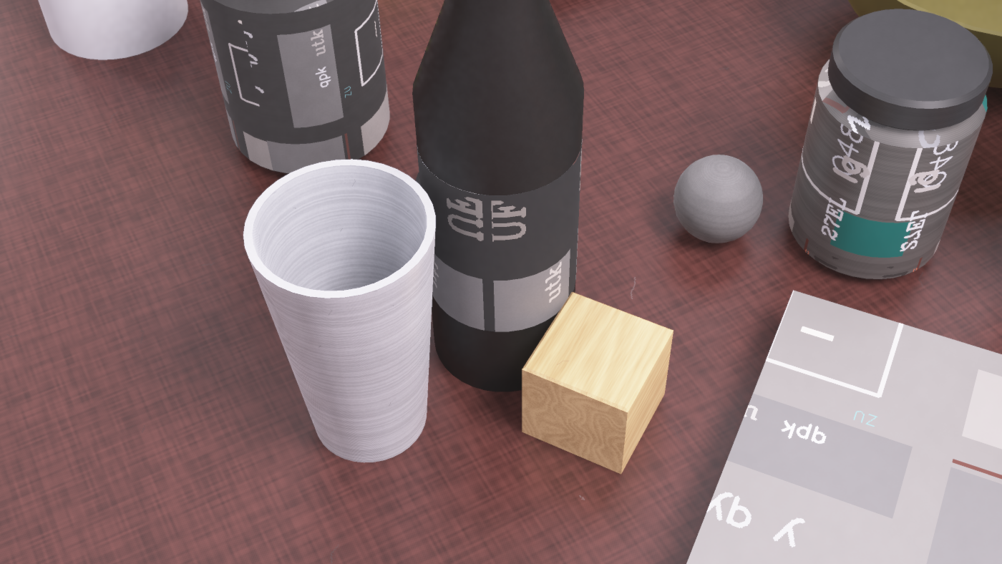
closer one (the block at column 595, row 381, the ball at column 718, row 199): the block
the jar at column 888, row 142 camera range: 49.3 centimetres
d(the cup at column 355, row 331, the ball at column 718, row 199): 19.6 centimetres
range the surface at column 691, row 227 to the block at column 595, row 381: 11.9 centimetres
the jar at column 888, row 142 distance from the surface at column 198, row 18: 38.8 centimetres
